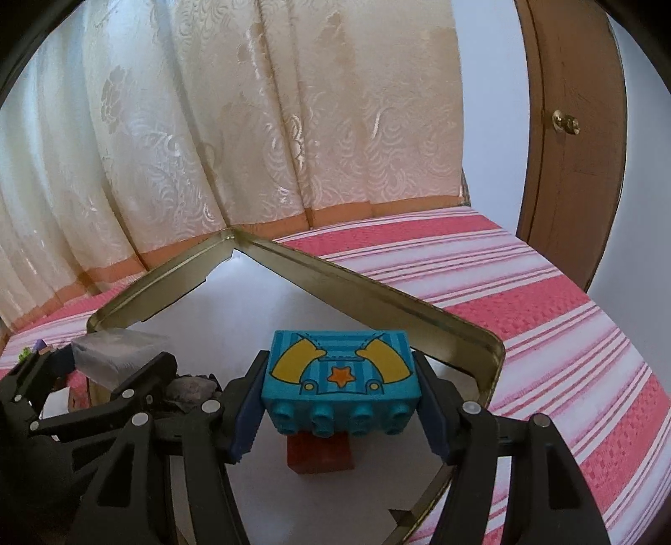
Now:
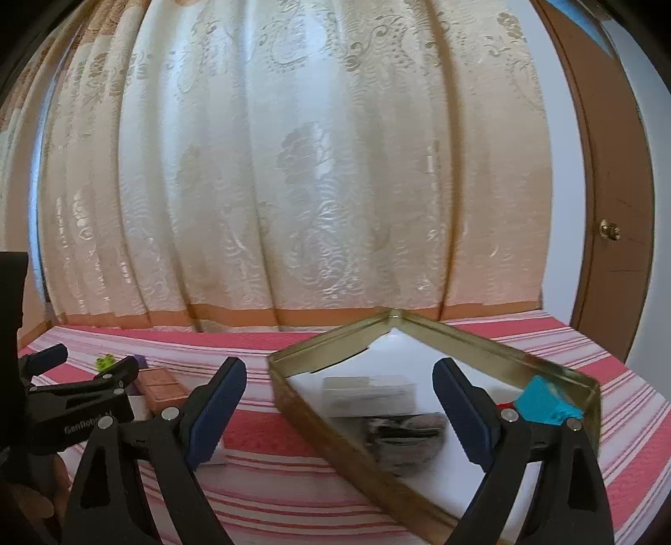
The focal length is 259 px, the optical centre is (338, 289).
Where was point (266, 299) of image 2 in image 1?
[124, 249]
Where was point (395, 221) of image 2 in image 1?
[224, 127]
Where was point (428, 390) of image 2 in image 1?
[240, 331]
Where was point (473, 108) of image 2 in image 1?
out of view
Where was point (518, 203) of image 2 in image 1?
[400, 71]
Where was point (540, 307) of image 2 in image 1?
[465, 202]
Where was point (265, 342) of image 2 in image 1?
hidden
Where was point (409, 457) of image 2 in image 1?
hidden
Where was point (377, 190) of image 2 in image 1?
[200, 100]
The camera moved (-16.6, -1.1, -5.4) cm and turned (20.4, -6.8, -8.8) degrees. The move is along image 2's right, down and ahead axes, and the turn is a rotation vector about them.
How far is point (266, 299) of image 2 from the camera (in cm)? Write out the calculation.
Match in image 1: (124, 249)
Lens distortion: too large to triangulate
Depth by eye ≈ 38.1 cm
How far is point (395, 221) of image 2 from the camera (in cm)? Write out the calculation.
Match in image 1: (224, 127)
Lens distortion: too large to triangulate
Depth by eye ≈ 36.9 cm
